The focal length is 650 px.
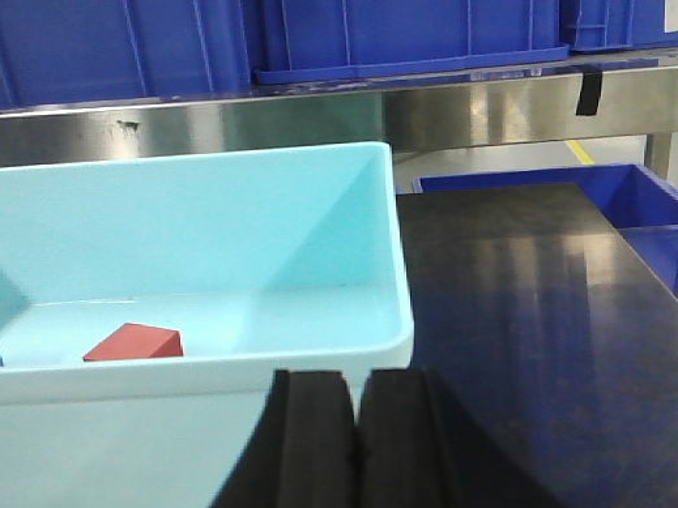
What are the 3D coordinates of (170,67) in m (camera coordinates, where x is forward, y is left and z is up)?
(0.652, 0.170, 0.189)

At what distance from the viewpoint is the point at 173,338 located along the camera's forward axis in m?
0.347

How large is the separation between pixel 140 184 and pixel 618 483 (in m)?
0.327

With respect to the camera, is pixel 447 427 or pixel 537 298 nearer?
pixel 447 427

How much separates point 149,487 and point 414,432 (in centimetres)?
17.2

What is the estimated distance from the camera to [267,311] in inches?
17.02

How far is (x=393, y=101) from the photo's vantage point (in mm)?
566

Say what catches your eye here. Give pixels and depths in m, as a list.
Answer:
- red cube [136,341]: 0.345 m

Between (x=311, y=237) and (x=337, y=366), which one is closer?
(x=337, y=366)

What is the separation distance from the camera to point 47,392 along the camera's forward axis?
0.721 feet

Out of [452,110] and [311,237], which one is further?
[452,110]

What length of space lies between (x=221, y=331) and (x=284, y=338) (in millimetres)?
44

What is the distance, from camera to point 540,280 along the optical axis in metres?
0.447

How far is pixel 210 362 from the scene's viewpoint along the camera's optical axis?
0.213 meters

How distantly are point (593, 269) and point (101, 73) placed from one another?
1.608 feet

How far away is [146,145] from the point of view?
596mm

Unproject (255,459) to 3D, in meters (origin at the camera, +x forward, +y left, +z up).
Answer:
(0.092, 0.012, -0.029)

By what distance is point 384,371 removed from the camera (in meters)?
0.117
